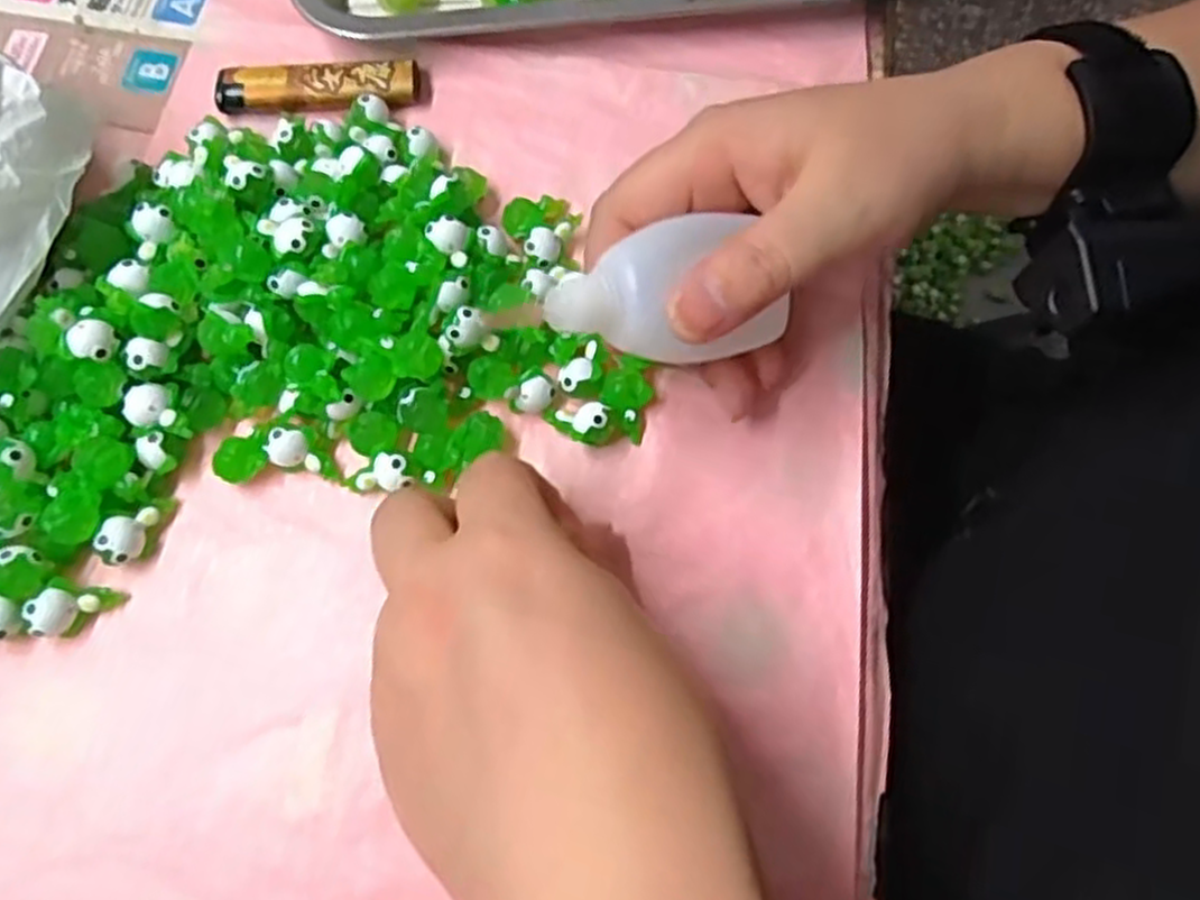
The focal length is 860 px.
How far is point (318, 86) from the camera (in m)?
0.349
